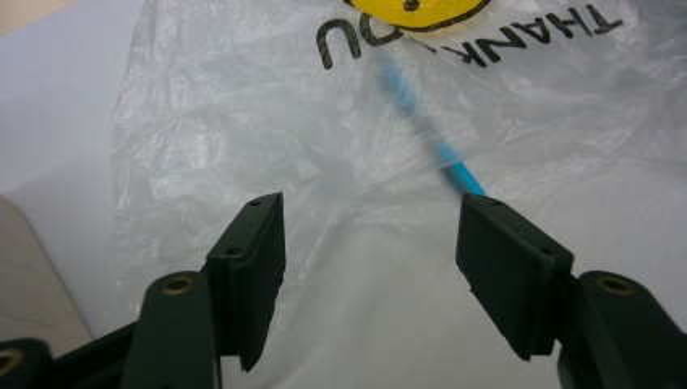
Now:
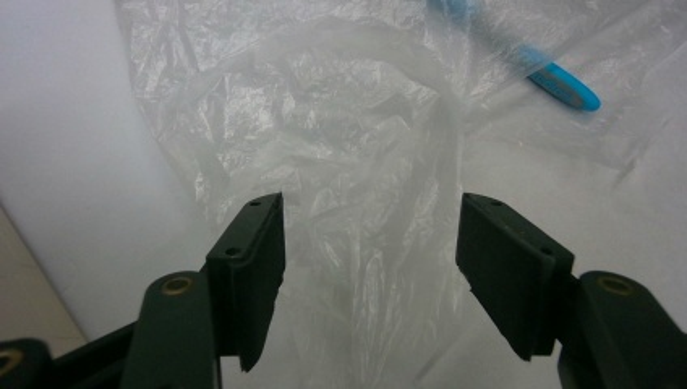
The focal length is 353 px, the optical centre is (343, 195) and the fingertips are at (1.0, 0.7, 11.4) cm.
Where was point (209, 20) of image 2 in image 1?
[190, 72]
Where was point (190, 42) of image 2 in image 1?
[170, 86]
